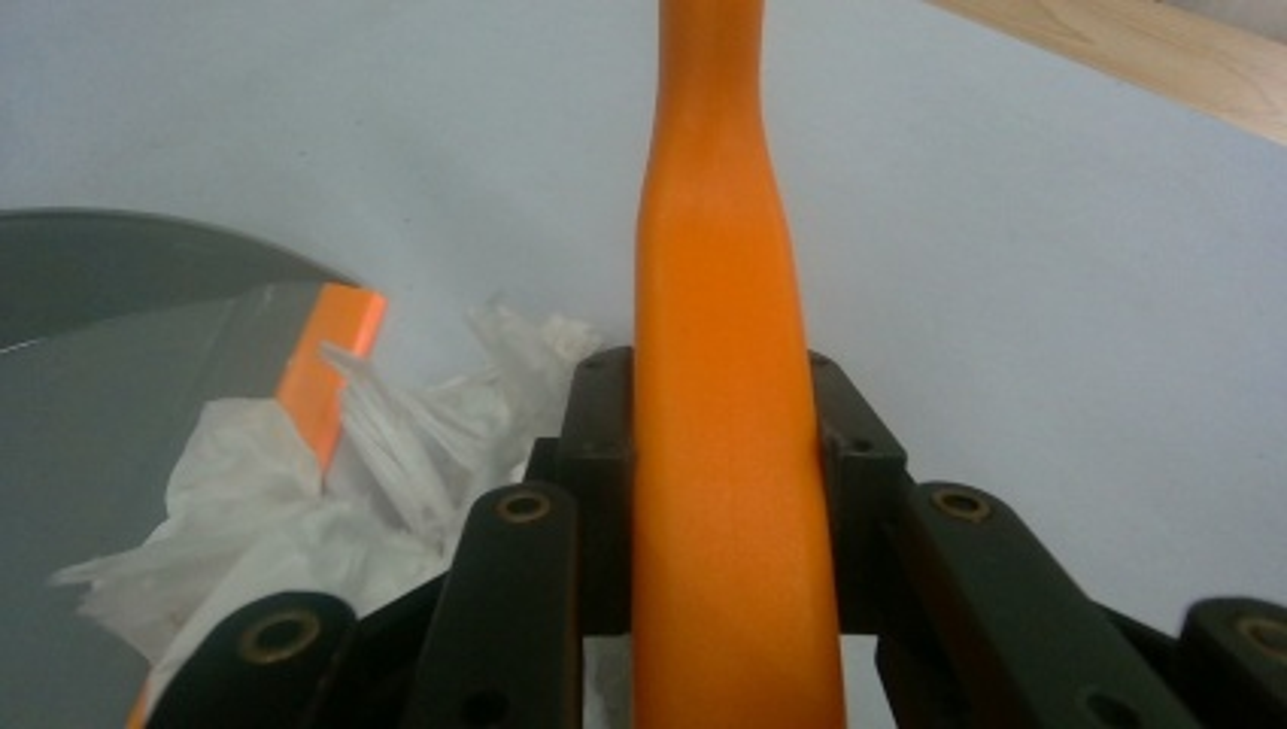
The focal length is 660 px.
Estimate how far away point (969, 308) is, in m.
0.181
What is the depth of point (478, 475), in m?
0.161
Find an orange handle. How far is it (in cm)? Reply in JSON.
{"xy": [736, 593], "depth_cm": 7.1}
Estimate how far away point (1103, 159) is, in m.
0.210
